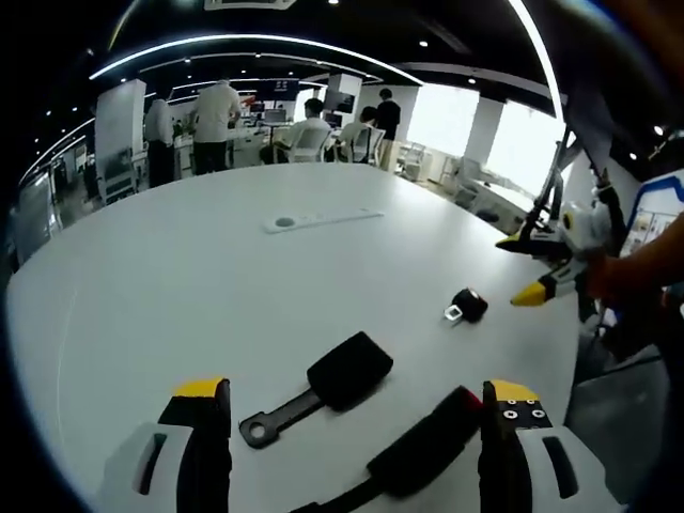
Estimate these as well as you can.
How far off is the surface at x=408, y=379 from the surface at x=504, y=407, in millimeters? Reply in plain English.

Estimated: 166 mm.

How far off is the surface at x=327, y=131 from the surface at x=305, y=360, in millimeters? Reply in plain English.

Estimated: 2528 mm.

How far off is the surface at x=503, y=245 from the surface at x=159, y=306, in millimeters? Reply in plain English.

Estimated: 514 mm.

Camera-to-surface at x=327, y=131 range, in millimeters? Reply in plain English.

It's about 2130 mm away.

